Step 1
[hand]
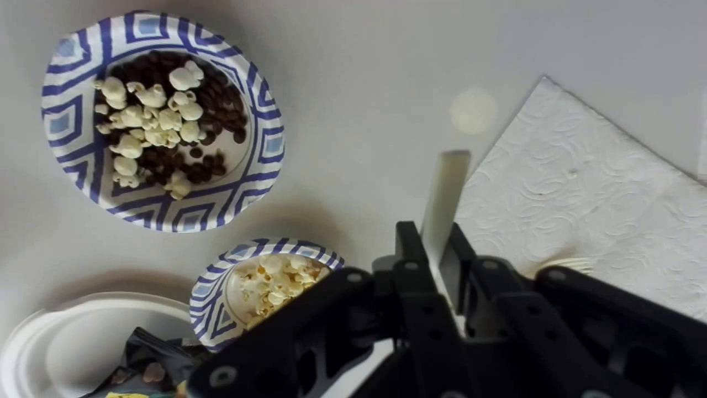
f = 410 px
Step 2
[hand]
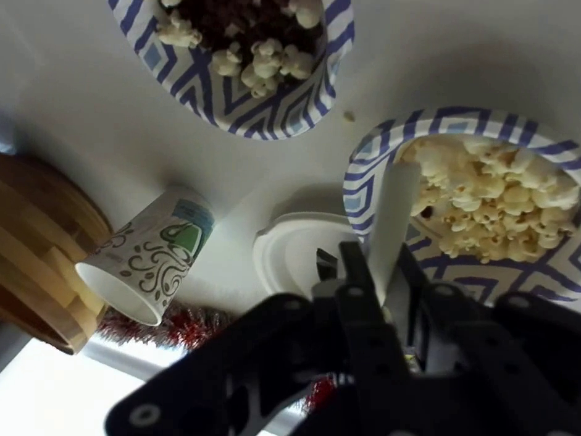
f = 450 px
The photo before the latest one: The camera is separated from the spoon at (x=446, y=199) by 15.0 cm.
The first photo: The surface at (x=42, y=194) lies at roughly 31.6 cm from the camera.
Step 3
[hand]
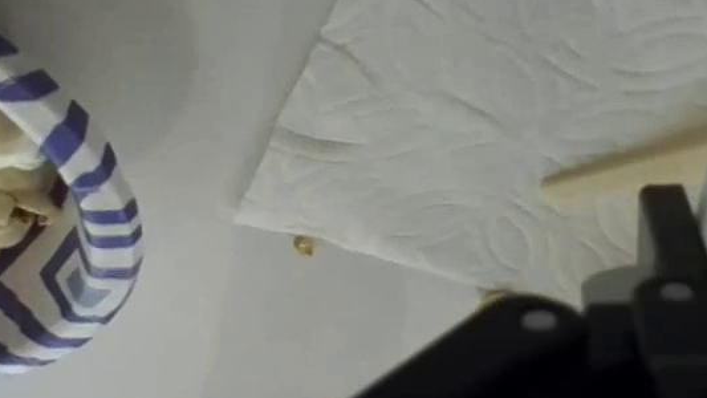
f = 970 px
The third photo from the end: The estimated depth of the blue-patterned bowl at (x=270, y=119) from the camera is 27.5 cm.
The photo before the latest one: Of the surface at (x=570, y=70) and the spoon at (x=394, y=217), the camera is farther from the surface at (x=570, y=70).
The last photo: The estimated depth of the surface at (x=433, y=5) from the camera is 22.4 cm.
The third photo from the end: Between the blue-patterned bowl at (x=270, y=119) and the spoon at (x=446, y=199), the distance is 16.4 cm.
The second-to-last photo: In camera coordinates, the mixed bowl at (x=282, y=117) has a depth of 27.5 cm.
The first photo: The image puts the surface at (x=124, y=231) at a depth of 33.9 cm.
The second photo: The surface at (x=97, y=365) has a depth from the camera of 106.7 cm.
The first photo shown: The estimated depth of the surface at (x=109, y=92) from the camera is 27.0 cm.
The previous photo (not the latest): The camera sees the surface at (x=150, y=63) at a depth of 28.7 cm.
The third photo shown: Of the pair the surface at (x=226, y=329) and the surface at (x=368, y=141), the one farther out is the surface at (x=226, y=329).
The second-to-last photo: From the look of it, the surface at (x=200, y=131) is 37.6 cm from the camera.
